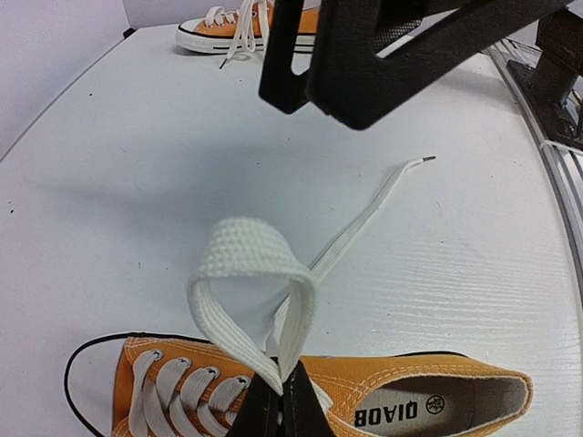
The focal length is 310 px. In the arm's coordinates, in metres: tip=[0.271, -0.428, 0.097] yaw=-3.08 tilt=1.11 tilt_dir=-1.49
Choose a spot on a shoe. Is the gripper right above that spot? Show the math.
Shoe: at (428, 387)
Spot straight below the gripper: (291, 392)
Error right in the image ≈ 0.077 m
Error up in the image ≈ -0.007 m
Image right, in the arm's axes = (cos(yaw), sin(yaw)) = (cos(-3.08), sin(-3.08)) = (-0.998, -0.062)
Image up, in the arm's axes = (-sin(yaw), cos(yaw)) = (0.062, -0.998)
Move = error right × image right + error up × image up = 0.077 × (-0.998, -0.062) + (-0.007) × (0.062, -0.998) = (-0.077, 0.002) m
Goal = tip + move = (0.271, -0.428) + (-0.077, 0.002) = (0.194, -0.426) m
Distance to move = √((-0.077)² + 0.002²) = 0.077 m
Lined up (within 0.02 m)? 0.077 ≥ 0.02, so no
